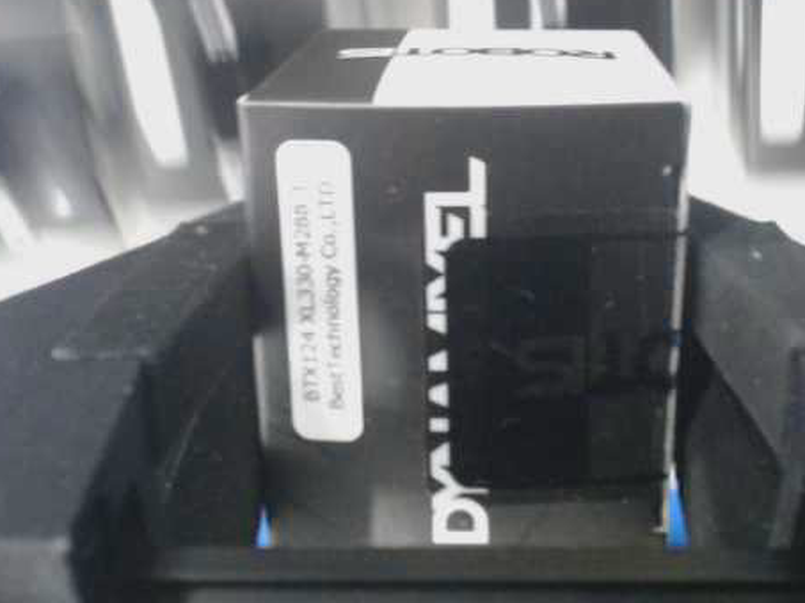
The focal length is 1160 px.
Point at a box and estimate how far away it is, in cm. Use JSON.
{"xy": [464, 194], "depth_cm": 12.4}
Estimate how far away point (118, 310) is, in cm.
10.3
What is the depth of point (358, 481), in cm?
13.4
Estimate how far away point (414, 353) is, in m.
0.130
